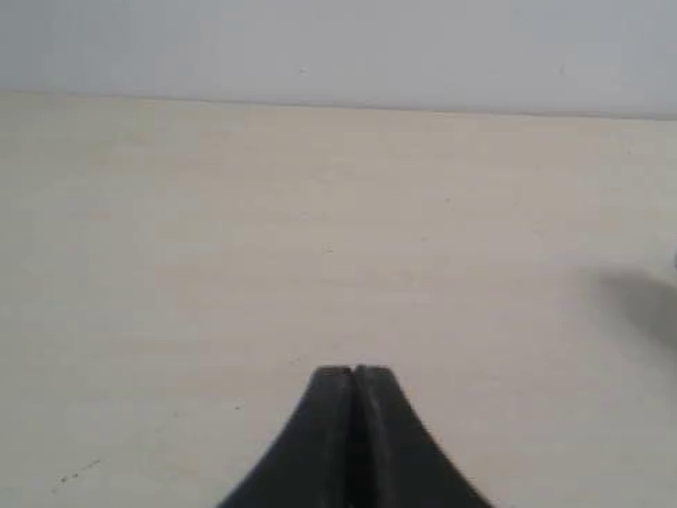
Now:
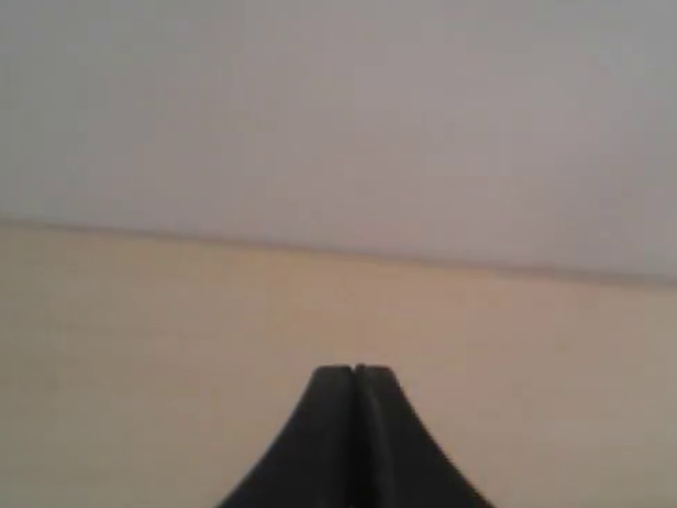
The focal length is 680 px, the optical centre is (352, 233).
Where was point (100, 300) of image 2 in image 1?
[301, 130]
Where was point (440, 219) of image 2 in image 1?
[579, 49]
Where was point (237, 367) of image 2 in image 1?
[420, 160]
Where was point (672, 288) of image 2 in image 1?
out of view
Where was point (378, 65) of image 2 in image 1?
out of view
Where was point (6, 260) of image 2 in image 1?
[225, 113]
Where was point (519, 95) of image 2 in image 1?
out of view
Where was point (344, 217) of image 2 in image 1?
[493, 56]
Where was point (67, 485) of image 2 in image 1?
[306, 215]
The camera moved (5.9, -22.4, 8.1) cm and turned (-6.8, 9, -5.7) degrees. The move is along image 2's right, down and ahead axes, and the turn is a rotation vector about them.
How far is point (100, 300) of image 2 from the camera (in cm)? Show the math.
Same point in image 1: (301, 130)
Lens distortion: small
Without the rotation = (301, 130) rotated by (6.8, -9, 5.7) degrees = (204, 32)
Disparity in y = 32 - 300 = -268 px
Pixels from centre = 32 - 233 = -201 px
Depth = (focal length * move down - pixels from centre * move ahead) / disparity = (680 * (-22.4) - (-201) * 8.1) / (-268) = (-15232 - (-1628.1)) / (-268) = -13603.9 / (-268) = 50.8 cm
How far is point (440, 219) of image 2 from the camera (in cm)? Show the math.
Same point in image 1: (579, 49)
Lens distortion: small
Without the rotation = (579, 49) rotated by (6.8, -9, 5.7) degrees = (492, -13)
Disparity in y = -13 - 219 = -232 px
Pixels from centre = -13 - 233 = -246 px
Depth = (focal length * move down - pixels from centre * move ahead) / disparity = (680 * (-22.4) - (-246) * 8.1) / (-232) = (-15232 - (-1992.6)) / (-232) = -13239.4 / (-232) = 57.1 cm
